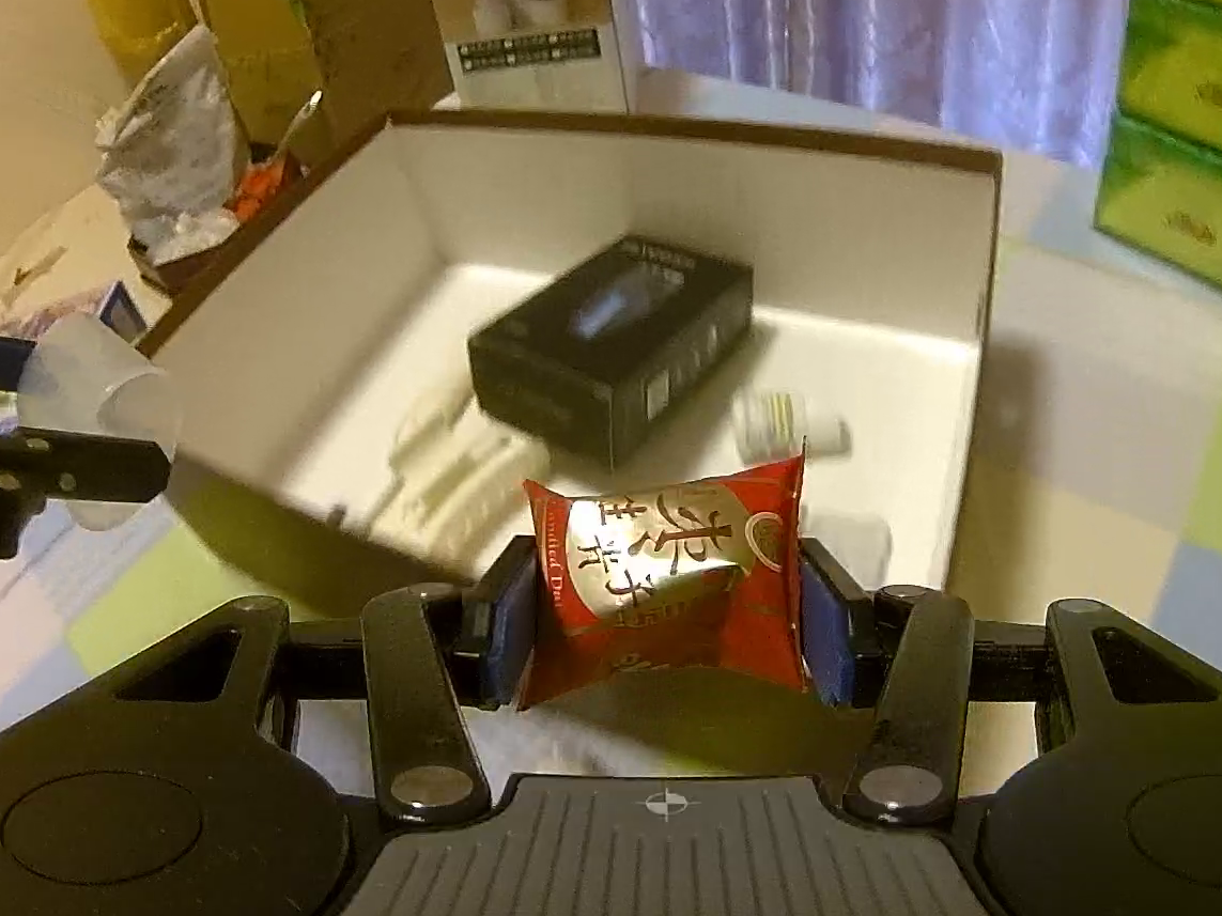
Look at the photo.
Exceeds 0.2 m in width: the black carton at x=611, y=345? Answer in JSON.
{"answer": false}
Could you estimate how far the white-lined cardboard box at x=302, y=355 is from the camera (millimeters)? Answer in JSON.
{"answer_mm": 408}
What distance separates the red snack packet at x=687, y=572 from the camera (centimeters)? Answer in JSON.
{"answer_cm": 12.5}
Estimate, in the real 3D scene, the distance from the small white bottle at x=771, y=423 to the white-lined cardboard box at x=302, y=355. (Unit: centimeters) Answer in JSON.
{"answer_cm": 25.4}
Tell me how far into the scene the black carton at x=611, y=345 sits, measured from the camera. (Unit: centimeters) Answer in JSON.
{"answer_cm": 33.9}
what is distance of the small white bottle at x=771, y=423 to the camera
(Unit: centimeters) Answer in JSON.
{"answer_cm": 35.1}
